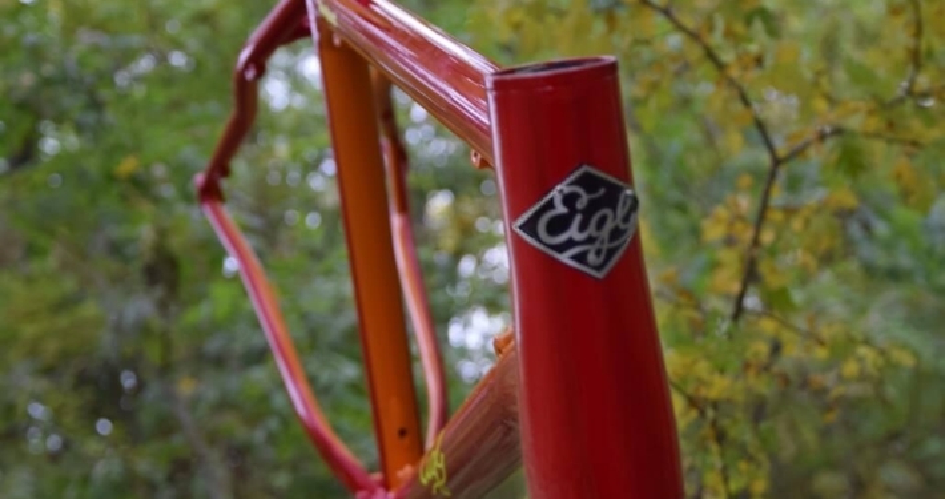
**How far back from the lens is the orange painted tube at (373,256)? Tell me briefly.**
Around 1754 millimetres.

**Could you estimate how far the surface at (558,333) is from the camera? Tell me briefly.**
About 1152 millimetres from the camera.

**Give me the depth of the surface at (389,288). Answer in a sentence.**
The camera is 1762 millimetres from the surface at (389,288).

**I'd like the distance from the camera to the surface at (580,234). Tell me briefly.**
1141 millimetres, roughly.

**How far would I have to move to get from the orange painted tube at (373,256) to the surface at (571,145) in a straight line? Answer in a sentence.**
That's roughly 641 millimetres.

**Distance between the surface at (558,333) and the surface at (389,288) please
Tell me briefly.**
625 millimetres

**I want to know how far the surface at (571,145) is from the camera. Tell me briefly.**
Roughly 1137 millimetres.

